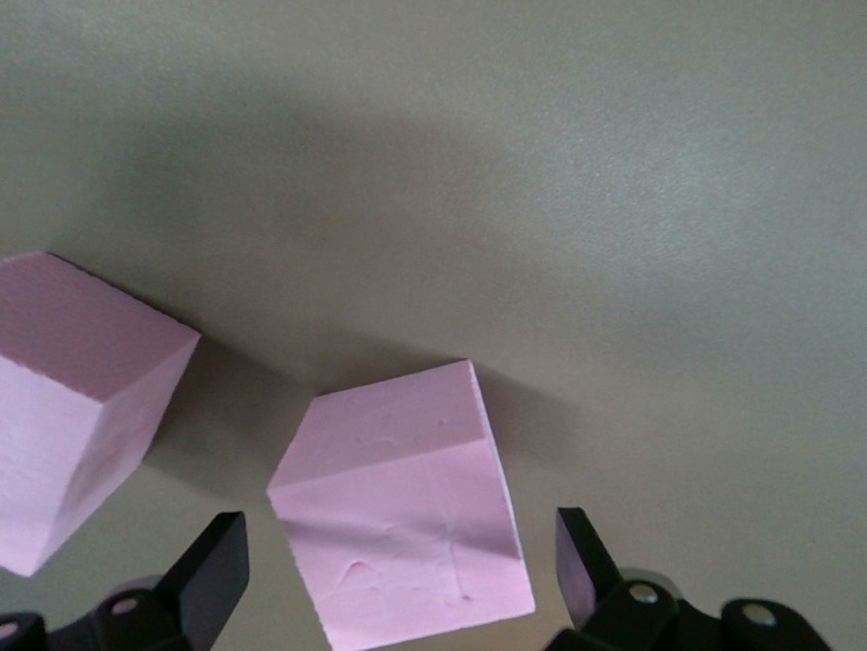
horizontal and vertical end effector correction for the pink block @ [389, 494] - left 0.2 centimetres and up 1.8 centimetres
